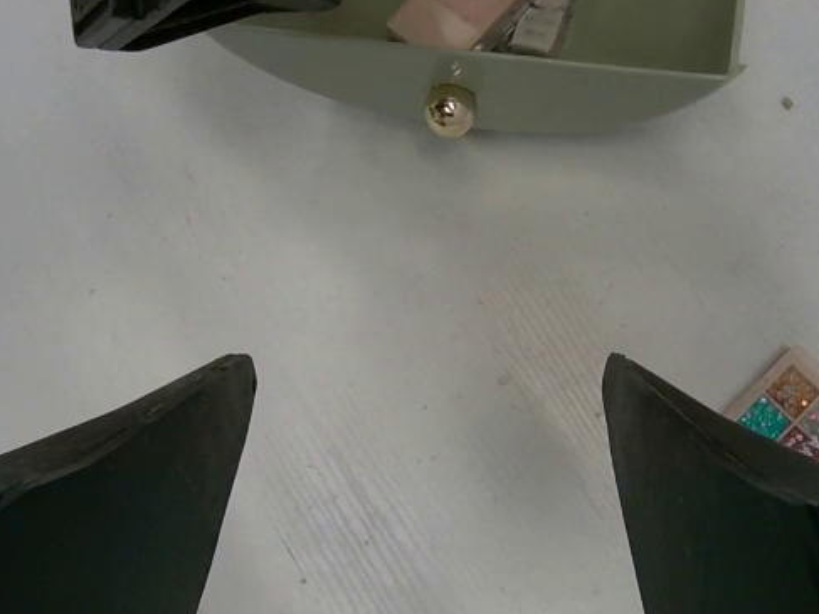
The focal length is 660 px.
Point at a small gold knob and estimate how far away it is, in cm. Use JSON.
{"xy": [451, 105], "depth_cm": 27.7}
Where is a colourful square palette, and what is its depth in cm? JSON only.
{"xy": [799, 407], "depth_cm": 29.6}
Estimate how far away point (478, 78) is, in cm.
26.7
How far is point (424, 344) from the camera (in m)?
0.321
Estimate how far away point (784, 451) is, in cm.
9.4
